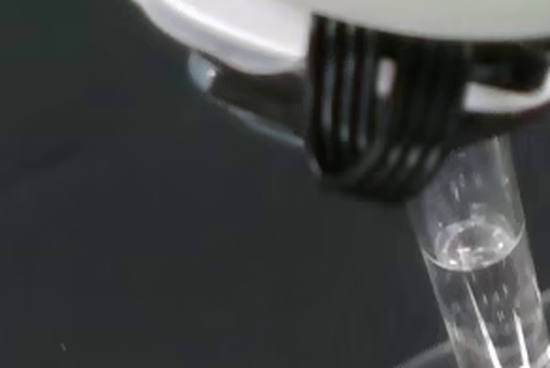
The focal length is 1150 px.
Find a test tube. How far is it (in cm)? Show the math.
Pixel: (483, 285)
Edges: (437, 301), (535, 280)
Apparent size = √((535 - 437)² + (301 - 280)²) = 100 px
Real size ≈ 1.6 cm
Distance from the camera = focal length · real size / apparent size = 1150 · 1.6 / 100 = 18.4 cm
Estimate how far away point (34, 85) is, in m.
0.437
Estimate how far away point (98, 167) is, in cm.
39.6
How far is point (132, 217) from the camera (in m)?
0.375
